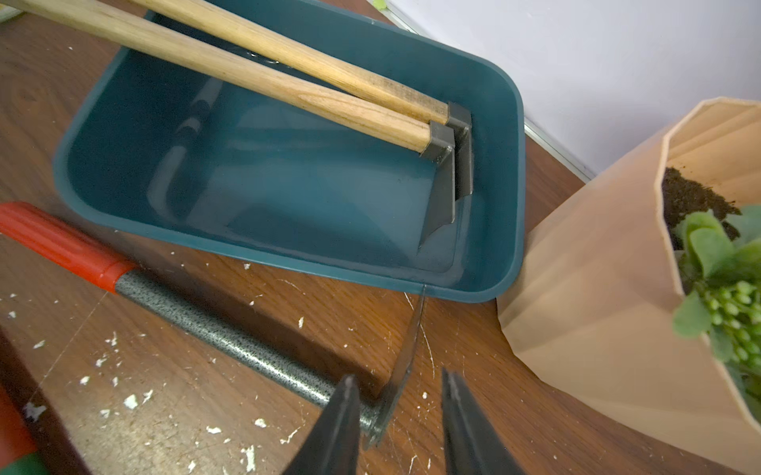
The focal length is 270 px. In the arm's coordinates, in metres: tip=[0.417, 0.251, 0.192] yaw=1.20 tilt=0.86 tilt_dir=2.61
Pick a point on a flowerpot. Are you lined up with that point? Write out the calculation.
Flowerpot: at (596, 266)
Where the gripper would land if lowered straight down: (367, 368)
Offset right in the picture ~ 0.113 m
Offset up in the picture ~ 0.056 m
Picture right, in the arm's axes = (cos(yaw), sin(yaw)) = (cos(1.20), sin(1.20)) = (0.362, 0.932)
Picture up, in the arm's axes = (-sin(yaw), cos(yaw)) = (-0.932, 0.362)
Move = offset right * picture right + offset up * picture up = 0.113 * (0.362, 0.932) + 0.056 * (-0.932, 0.362) = (-0.011, 0.126) m
Target = tip + move = (0.417, 0.251) + (-0.011, 0.126) = (0.406, 0.377) m
Distance to move = sqrt((-0.011)**2 + 0.126**2) = 0.126 m
Lined up (within 0.02 m)? 0.126 >= 0.02, so no
